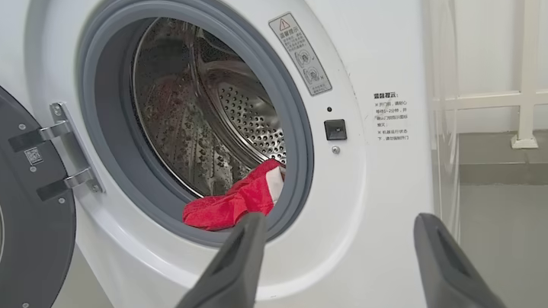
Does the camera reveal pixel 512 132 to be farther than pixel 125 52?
Yes

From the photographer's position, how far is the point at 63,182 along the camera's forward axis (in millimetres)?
526

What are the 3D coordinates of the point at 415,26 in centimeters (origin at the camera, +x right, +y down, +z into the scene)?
(10.9, -9.9, 27.4)

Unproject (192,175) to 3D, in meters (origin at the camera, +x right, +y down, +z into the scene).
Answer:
(-0.131, 0.037, 0.635)

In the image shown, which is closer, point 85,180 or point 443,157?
point 443,157

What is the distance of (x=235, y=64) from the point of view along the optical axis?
70.1 cm

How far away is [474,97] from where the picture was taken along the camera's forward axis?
0.902 meters

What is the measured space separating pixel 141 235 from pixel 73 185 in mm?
112

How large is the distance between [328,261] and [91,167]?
35.4 cm

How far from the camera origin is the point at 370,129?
32.2cm

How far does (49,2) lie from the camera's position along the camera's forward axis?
0.445 meters

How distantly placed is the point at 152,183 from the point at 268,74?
0.274 m

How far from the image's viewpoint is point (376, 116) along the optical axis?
31.4 cm

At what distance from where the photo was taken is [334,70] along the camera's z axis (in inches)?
13.01

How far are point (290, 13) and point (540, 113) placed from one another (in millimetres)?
924

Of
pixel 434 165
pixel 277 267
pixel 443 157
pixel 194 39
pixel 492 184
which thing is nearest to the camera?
pixel 434 165

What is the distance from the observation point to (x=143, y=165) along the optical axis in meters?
0.547

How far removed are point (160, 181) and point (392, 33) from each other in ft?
1.313

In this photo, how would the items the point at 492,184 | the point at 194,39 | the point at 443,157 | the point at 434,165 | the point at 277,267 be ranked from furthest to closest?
1. the point at 492,184
2. the point at 194,39
3. the point at 277,267
4. the point at 443,157
5. the point at 434,165

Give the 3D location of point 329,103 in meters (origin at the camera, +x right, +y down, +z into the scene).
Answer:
(0.054, -0.048, 0.348)

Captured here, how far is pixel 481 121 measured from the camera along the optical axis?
3.124 feet

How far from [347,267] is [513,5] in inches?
30.91

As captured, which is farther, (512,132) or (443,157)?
(512,132)
